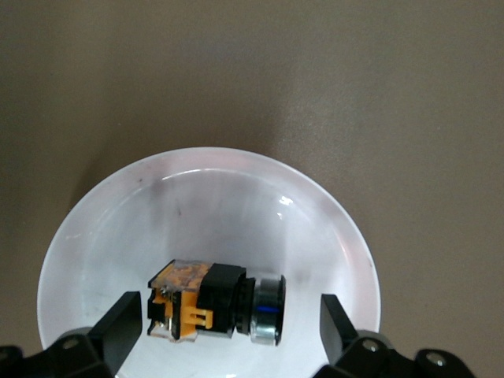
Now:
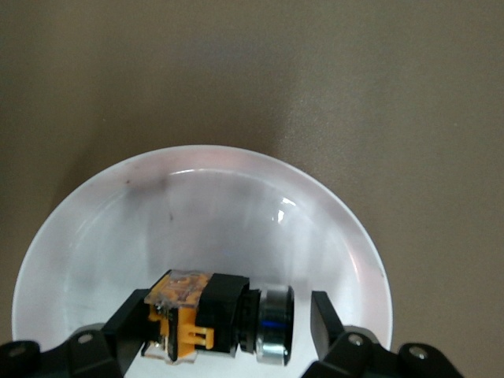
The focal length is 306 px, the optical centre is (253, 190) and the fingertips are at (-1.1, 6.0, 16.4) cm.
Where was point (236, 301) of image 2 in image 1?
[233, 288]
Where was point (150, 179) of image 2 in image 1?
[160, 178]
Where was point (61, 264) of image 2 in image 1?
[80, 256]
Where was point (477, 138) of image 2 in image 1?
[459, 141]
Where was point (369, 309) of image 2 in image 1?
[360, 298]
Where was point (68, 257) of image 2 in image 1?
[86, 249]
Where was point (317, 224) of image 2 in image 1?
[312, 220]
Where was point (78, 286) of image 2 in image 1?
[94, 275]
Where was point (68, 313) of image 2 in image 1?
[85, 299]
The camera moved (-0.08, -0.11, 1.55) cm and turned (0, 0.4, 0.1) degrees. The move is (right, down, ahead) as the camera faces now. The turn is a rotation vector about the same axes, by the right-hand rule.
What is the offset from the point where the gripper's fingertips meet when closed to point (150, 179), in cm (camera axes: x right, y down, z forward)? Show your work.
In image 1: (160, 178)
Lens distortion: small
Corrected for the turn = (160, 178) rotated by (0, -0.4, -0.1) degrees = (158, 178)
Disparity in x = 158 - 150 = 8 px, too small to triangulate
Depth ≈ 15.0 cm
Right of the camera = (x - centre x) · depth / focal length = (150 - 253) · 15.0 / 306 = -5.0 cm
Down from the camera = (y - centre y) · depth / focal length = (179 - 190) · 15.0 / 306 = -0.5 cm
Offset = (right, down, depth) - fingertips = (-5.0, -0.5, 15.0) - (-1.1, 6.0, 16.4) = (-3.9, -6.5, -1.4) cm
Between the fingers? no
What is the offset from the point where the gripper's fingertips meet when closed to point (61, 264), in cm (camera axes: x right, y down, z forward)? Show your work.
In image 1: (80, 256)
Lens distortion: small
Corrected for the turn = (80, 256) rotated by (0, -0.4, -0.1) degrees = (77, 257)
Disparity in x = 77 - 61 = 16 px
Pixels from centre = 77 - 253 = -176 px
Depth = (focal length · move right - pixels from centre · move ahead) / disparity = (306 · (-0.08) - (-176) · 1.55) / 16 = (-24.48 - (-272.8)) / 16 = 248.32 / 16 = 15.5 cm
Right of the camera ≈ -9.9 cm
Down from the camera ≈ 3.8 cm
Offset = (right, down, depth) - fingertips = (-9.9, 3.8, 15.5) - (-1.1, 6.0, 16.4) = (-8.8, -2.2, -0.9) cm
Between the fingers? no
